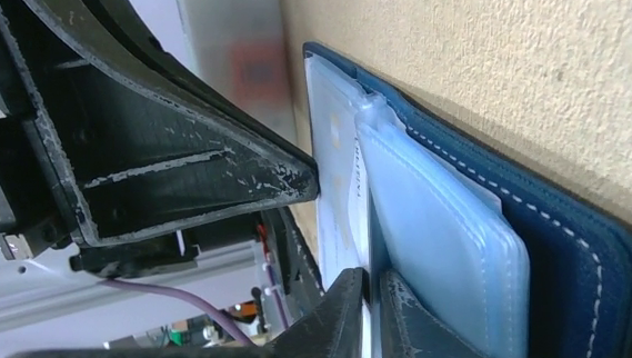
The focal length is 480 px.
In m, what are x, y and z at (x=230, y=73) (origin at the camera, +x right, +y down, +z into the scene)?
(-0.039, -0.049, 0.237)

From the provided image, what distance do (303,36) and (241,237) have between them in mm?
271

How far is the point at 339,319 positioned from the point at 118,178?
12.1 centimetres

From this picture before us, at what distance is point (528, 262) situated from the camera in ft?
0.253

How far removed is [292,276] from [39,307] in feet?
1.767

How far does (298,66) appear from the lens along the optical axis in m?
0.223

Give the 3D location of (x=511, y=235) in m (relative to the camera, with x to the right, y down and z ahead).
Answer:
(0.033, 0.009, 0.078)

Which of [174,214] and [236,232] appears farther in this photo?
[236,232]

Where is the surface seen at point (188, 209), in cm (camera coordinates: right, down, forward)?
(-4.8, 1.2, 19.0)

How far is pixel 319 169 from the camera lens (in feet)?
0.605

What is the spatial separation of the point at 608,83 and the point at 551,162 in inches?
0.65

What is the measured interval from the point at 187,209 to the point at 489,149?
0.133 metres

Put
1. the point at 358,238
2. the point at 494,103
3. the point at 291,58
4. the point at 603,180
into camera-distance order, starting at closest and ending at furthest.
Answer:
the point at 603,180 < the point at 494,103 < the point at 358,238 < the point at 291,58

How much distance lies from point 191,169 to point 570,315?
0.145m

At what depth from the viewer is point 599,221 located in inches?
2.38

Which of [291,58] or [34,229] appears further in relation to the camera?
[291,58]

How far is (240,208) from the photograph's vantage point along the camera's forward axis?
0.607 feet

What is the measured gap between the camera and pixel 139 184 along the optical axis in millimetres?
189

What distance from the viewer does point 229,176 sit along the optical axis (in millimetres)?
184

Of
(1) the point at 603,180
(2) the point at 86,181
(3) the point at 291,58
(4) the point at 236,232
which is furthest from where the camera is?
(4) the point at 236,232

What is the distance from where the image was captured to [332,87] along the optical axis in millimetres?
157

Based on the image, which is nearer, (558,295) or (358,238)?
(558,295)

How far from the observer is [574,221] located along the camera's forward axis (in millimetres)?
65
